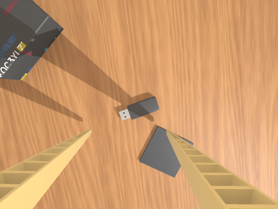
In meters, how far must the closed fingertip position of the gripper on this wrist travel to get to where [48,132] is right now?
0.108

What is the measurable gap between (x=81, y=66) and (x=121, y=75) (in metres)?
0.051

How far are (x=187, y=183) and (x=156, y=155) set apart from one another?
0.213 ft

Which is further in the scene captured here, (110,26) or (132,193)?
(132,193)

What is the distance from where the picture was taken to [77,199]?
0.177m

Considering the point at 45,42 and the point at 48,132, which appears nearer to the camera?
the point at 45,42

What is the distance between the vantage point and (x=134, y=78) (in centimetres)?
15.9

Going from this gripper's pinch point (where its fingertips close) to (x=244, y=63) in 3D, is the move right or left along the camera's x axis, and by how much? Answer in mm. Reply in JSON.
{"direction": "right", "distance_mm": 147}

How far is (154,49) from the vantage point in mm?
155

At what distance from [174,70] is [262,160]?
7.11 inches

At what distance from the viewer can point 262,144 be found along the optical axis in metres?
0.174

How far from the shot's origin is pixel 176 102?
164 millimetres

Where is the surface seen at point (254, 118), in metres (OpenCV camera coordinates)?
(0.157, 0.019, 0.169)

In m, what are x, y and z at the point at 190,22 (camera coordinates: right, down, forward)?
(0.063, -0.100, 0.152)

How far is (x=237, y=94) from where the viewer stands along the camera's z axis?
165 millimetres

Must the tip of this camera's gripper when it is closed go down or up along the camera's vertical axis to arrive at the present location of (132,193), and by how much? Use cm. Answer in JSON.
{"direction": "down", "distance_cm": 9.4}

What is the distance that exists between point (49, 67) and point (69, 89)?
3.5cm

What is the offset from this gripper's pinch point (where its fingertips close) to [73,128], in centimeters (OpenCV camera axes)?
(-7.3, -0.2, 1.2)

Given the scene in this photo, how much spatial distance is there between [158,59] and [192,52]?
4.4cm

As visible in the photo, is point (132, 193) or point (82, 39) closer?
point (82, 39)

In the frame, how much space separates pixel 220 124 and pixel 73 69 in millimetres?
205

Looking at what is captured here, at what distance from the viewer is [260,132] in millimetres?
172

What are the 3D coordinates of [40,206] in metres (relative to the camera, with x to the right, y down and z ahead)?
(-0.139, 0.143, 0.176)

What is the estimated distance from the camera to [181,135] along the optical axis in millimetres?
170

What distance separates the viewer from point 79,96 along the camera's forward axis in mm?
159
